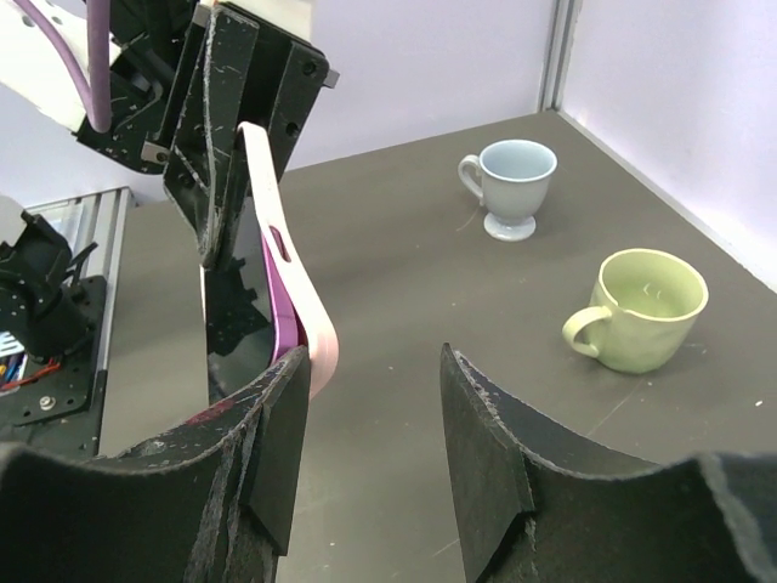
the thin pink-rimmed phone at (311, 312) left-right relation to gripper:
Left
the thin pink-rimmed phone at (311, 312) camera distance:
15.5 cm
